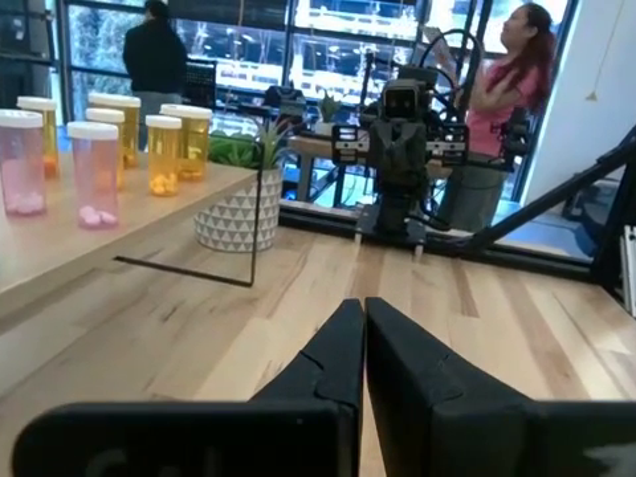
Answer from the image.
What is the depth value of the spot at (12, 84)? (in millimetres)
3464 millimetres

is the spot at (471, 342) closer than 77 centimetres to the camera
yep

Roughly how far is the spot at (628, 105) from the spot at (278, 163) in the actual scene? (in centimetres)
416.8 centimetres

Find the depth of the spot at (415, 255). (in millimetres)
729 millimetres

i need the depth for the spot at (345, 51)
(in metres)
3.618 metres

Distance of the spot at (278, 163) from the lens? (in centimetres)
65.2 centimetres

